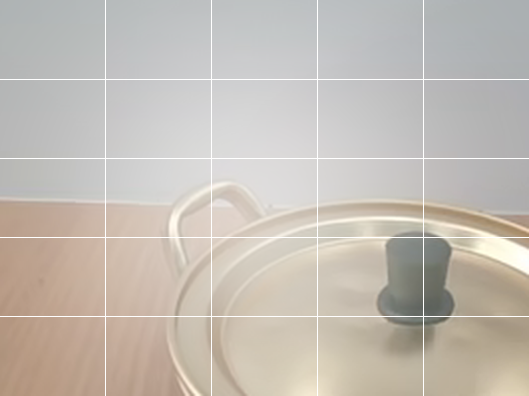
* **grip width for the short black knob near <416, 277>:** 2.0cm
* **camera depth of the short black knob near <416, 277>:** 26.2cm
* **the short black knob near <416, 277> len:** 3.3cm
